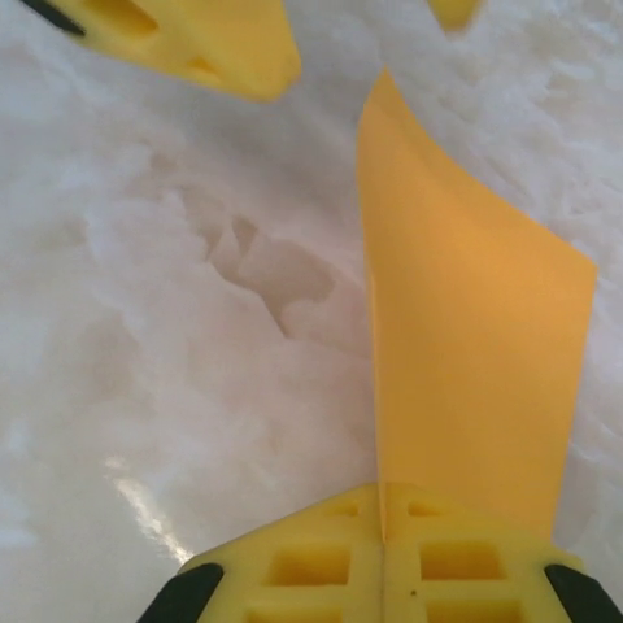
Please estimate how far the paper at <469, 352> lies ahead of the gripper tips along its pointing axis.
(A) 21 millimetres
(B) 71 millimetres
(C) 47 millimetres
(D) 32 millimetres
B
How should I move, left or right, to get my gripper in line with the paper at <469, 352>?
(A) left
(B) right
B
